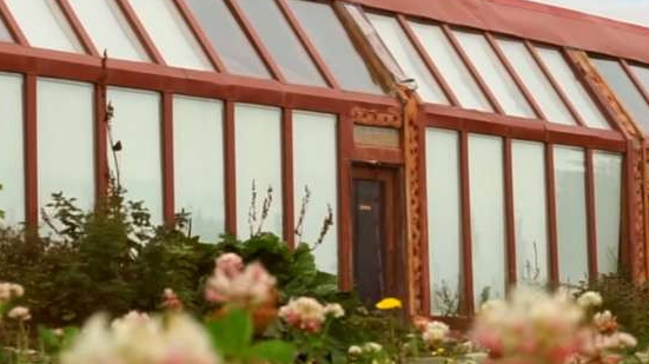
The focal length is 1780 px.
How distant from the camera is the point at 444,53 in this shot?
60.0 ft

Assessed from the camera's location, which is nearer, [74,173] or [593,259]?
[74,173]

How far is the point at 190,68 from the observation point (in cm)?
1451

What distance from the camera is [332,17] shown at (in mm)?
17218

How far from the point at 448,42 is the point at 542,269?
8.30 feet

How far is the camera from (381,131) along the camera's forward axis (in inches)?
644

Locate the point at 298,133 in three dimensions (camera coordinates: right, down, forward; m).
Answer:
(-0.22, -0.42, 15.42)

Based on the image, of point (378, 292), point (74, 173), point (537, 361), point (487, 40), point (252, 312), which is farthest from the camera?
point (487, 40)

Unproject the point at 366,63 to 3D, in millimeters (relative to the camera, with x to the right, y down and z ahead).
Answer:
(403, -1130, 16886)

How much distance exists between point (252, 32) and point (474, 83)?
3.32m

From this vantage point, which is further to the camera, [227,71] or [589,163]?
[589,163]

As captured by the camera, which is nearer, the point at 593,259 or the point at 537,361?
the point at 537,361

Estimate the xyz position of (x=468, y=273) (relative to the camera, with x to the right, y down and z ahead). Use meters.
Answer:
(1.38, 0.88, 17.24)

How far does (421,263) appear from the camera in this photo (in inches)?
651

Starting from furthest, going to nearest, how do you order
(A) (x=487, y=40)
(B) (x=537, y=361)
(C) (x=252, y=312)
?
(A) (x=487, y=40), (C) (x=252, y=312), (B) (x=537, y=361)

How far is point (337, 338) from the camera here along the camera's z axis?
10486mm

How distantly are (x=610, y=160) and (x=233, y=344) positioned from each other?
17.9 meters

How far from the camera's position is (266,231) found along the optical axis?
49.4ft

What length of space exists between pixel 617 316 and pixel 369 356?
9428 millimetres

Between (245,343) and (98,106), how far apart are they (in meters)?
11.8

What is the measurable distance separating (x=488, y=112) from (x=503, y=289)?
5.80 feet

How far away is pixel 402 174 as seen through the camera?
54.2ft

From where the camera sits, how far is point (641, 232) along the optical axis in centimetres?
1987
